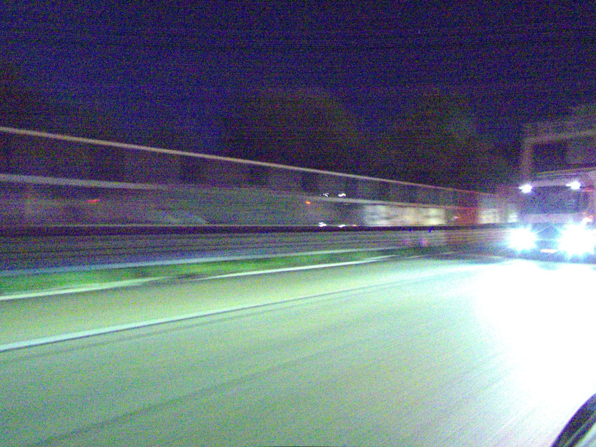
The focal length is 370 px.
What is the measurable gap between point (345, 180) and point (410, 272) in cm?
1128

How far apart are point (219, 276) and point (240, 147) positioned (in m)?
12.4

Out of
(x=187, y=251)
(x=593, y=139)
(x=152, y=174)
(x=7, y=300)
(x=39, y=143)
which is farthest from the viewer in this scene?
(x=593, y=139)

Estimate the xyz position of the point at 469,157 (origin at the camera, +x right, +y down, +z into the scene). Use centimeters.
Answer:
(1352, -504, 2906)

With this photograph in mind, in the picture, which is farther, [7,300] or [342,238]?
[342,238]

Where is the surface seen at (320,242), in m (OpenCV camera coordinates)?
(0.77, 0.63, 12.85)

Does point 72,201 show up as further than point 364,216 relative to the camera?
No

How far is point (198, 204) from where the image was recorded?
11843mm

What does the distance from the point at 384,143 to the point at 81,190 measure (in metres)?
18.4

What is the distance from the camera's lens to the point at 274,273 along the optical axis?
10.5m

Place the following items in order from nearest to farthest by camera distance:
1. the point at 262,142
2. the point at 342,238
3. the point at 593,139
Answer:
the point at 342,238 → the point at 262,142 → the point at 593,139

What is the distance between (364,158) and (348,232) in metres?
10.4

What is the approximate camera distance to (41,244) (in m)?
7.70

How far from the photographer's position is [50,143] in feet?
29.8

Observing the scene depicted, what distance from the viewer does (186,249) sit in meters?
9.73

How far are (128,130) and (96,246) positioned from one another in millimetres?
3834

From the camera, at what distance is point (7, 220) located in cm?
870

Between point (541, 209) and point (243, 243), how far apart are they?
510 inches

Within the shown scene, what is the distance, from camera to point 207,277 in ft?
31.7

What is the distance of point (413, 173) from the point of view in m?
24.0

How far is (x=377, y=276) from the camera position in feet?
33.1

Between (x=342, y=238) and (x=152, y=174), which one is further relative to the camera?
(x=342, y=238)

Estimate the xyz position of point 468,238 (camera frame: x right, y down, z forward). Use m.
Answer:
(9.27, 0.82, 20.09)
